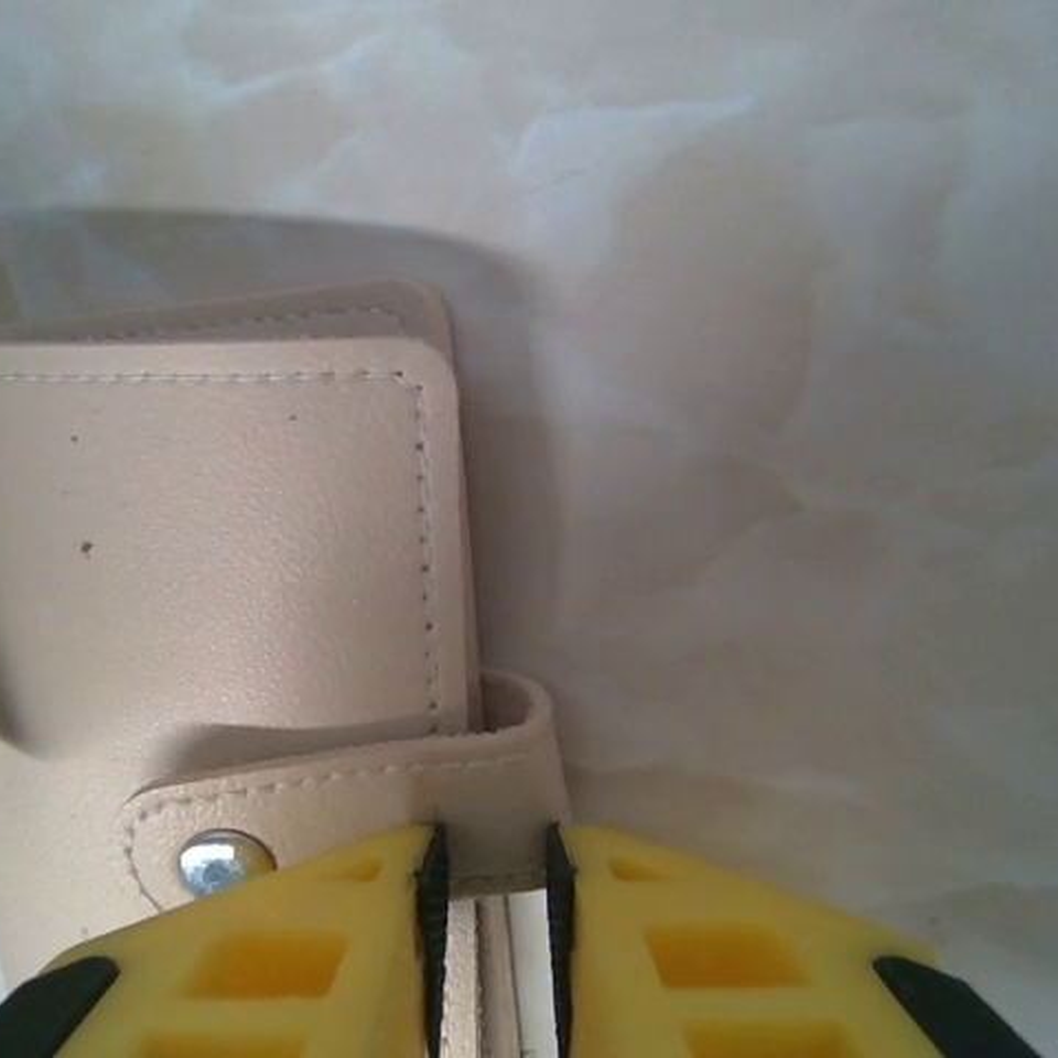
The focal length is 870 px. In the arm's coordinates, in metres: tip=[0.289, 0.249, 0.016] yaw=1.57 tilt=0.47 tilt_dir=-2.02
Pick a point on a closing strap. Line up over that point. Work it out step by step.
Closing strap: pixel (362, 805)
Where the gripper would land: (499, 866)
Error right in the image ≈ -0.011 m
Error up in the image ≈ 0.010 m
Image right, in the arm's axes = (cos(yaw), sin(yaw)) = (cos(1.57), sin(1.57)) = (0.001, 1.000)
Image up, in the arm's axes = (-sin(yaw), cos(yaw)) = (-1.000, 0.001)
Move = error right × image right + error up × image up = -0.011 × (0.001, 1.000) + 0.010 × (-1.000, 0.001) = (-0.010, -0.011) m
New position = tip + move = (0.289, 0.249) + (-0.010, -0.011) = (0.279, 0.238) m
Length of the move = √((-0.010)² + (-0.011)²) = 0.015 m
Lined up already (within 0.02 m)? 0.015 < 0.02, so yes
